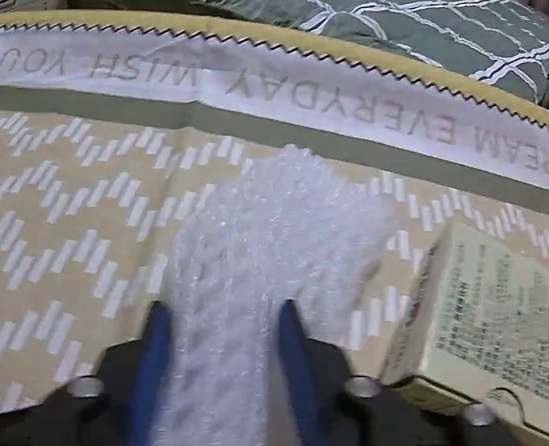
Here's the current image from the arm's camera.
Let me know the depth of the point at (240, 93). Use mm. 218 mm.
Estimate how far from the lens the point at (449, 391) is. Use mm. 104 mm.
I want to know how far the point at (276, 276) is from the camera. Use mm. 128 mm.
how far away is the point at (342, 162) from the camera in this shot
Use mm. 202 mm.
Depth to the point at (428, 75), please. Use mm. 244 mm.
